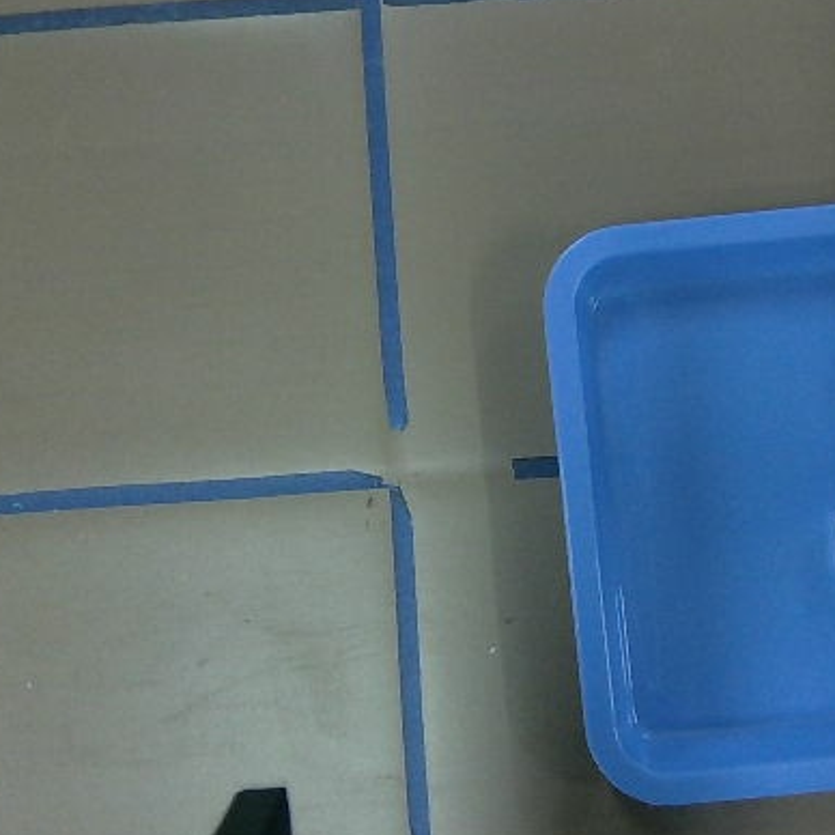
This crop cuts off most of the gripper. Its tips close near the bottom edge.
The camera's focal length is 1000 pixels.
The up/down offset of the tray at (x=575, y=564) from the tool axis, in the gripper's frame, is 1.3 in down.
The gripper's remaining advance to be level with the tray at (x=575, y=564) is 11.6 in.
